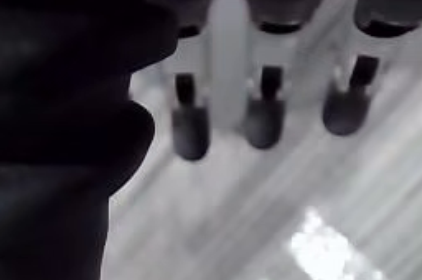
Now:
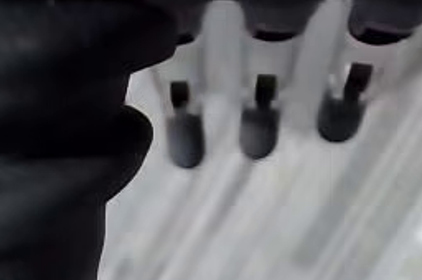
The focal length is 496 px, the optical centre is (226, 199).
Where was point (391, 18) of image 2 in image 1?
on the gripper
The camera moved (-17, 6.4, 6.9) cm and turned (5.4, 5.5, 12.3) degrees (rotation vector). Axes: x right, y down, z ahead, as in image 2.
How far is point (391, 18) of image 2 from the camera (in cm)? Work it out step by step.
Same point in image 1: it moves with the camera, so can't triangulate
Depth by eye ≈ 9.3 cm
